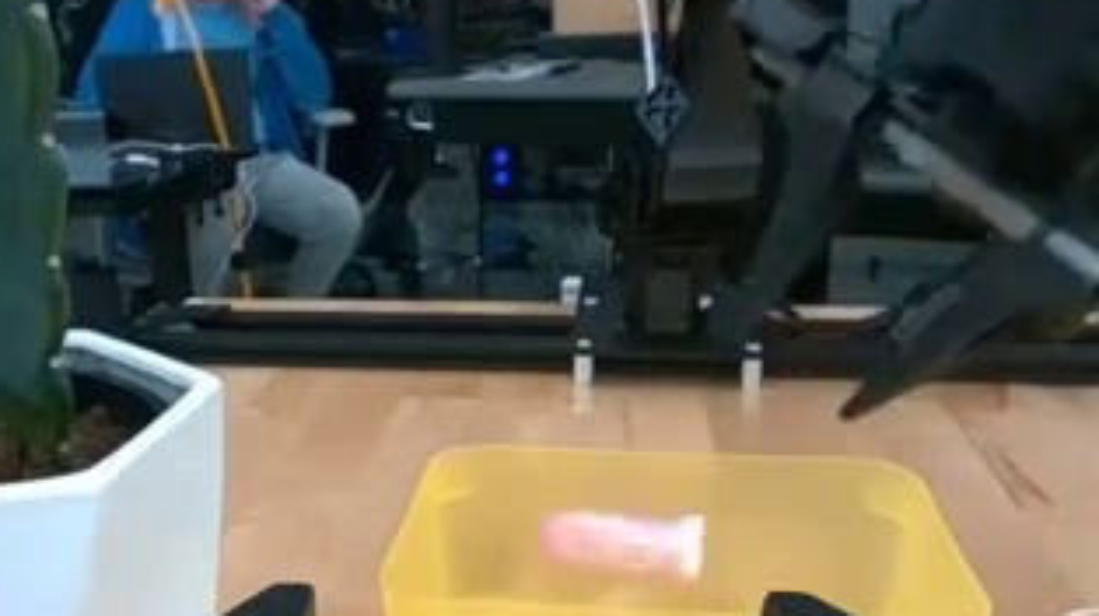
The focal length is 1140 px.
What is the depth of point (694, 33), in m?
0.614
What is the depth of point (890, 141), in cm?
36.0
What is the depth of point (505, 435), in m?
0.659
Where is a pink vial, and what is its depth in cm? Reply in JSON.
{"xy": [621, 540], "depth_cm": 47.0}
